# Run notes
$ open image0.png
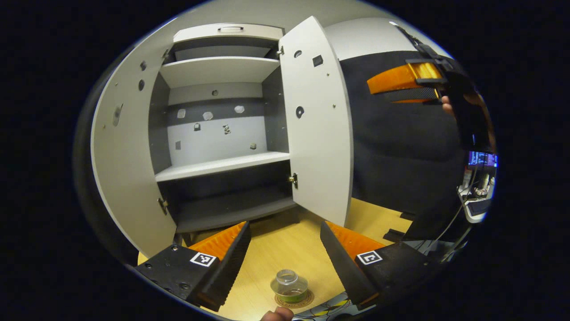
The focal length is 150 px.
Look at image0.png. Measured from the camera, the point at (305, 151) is 42.2 centimetres away.
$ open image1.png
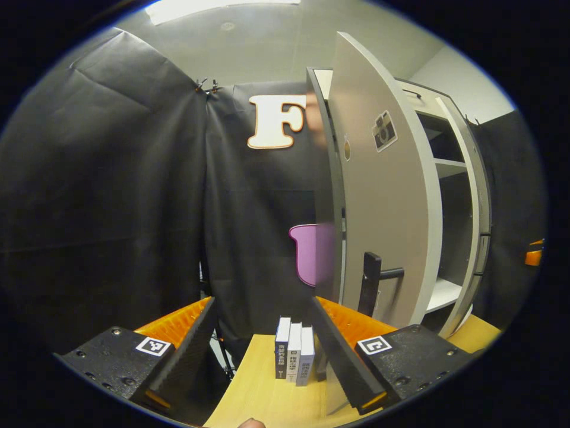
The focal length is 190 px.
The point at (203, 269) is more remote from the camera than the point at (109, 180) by 40.7 centimetres.
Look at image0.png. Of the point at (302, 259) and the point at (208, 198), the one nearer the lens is the point at (302, 259).
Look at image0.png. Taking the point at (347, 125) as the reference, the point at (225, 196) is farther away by 33.0 centimetres.
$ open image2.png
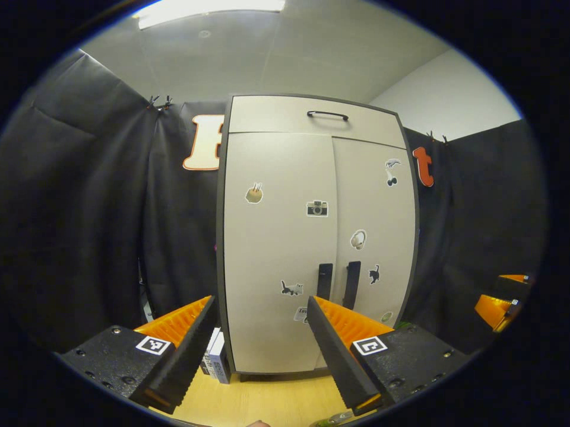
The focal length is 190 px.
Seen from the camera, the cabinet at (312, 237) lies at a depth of 40.7 centimetres.
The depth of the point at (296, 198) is 41.1 centimetres.
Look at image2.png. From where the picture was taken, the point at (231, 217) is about 38.7 centimetres away.
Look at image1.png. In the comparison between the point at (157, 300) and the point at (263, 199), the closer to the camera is the point at (157, 300).
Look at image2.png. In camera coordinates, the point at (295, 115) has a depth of 44.4 centimetres.
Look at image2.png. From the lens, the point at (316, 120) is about 45.0 centimetres away.
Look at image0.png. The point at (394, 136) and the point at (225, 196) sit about 128.7 centimetres from each other.
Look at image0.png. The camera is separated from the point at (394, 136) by 90.0 centimetres.
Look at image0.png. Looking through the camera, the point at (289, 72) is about 41.1 centimetres away.
